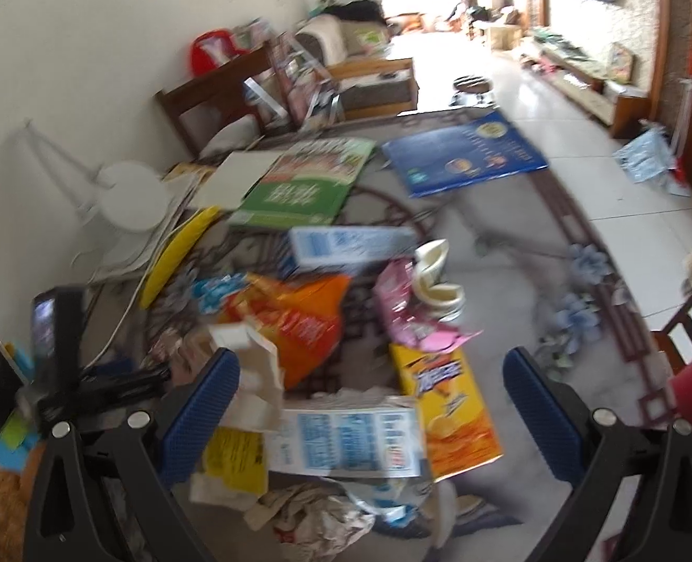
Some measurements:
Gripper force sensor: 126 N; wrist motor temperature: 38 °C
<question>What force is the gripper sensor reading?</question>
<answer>126 N</answer>
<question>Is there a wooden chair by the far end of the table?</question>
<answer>Yes, a wooden chair stands by the far end of the table, near the wall.</answer>
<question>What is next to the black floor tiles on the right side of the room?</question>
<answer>The floor tiles are white rather than black, and a low cabinet along the wall is next to them.</answer>
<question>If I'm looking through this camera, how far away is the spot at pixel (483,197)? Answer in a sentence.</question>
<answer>The distance from the camera to the spot at pixel (483,197) is 17.1 inches.</answer>
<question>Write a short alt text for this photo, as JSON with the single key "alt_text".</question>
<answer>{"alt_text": "A cluttered table with wrappers, boxes and booklets, seen between the two jaws of a gripper in a living space."}</answer>
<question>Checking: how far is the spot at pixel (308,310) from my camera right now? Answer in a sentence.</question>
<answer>The distance from the camera to the spot at pixel (308,310) is 11.0 inches.</answer>
